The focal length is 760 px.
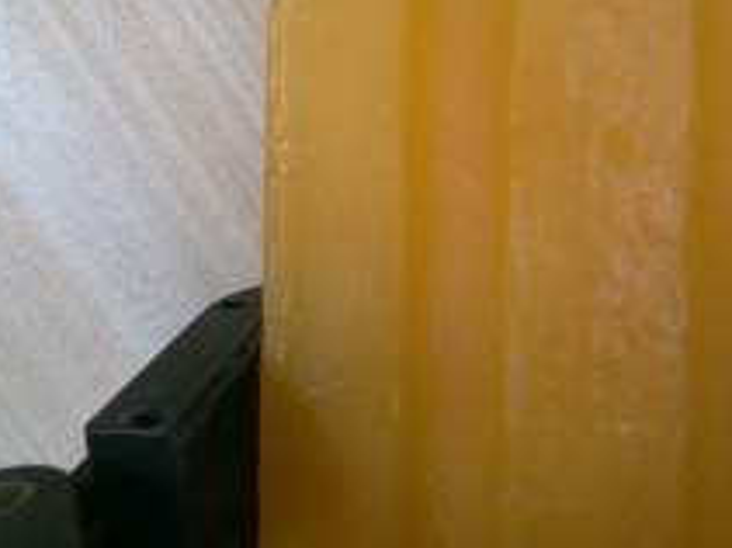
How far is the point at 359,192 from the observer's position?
0.245 feet

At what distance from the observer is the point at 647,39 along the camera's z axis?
0.070m

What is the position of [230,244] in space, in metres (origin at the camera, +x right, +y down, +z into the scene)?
(-0.019, -0.004, 0.113)

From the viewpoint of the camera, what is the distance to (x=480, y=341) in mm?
74

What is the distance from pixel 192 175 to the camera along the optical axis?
0.113 meters

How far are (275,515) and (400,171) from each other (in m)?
0.037

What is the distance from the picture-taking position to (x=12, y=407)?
11.6 centimetres

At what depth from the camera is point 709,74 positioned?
0.229ft

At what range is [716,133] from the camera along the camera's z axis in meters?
0.070

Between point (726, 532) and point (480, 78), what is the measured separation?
52mm

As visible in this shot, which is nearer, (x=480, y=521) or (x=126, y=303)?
(x=480, y=521)

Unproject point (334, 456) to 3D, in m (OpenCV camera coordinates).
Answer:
(-0.003, 0.018, 0.077)

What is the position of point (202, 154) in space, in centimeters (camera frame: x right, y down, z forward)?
(-2.2, -1.7, 11.2)

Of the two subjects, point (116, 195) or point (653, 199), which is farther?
point (116, 195)

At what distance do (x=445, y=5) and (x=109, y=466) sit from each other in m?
0.052

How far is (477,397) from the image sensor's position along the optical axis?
0.243ft

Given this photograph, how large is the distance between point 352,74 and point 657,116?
30 millimetres

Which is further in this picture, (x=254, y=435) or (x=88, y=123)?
(x=88, y=123)

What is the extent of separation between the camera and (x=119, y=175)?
11.3 centimetres
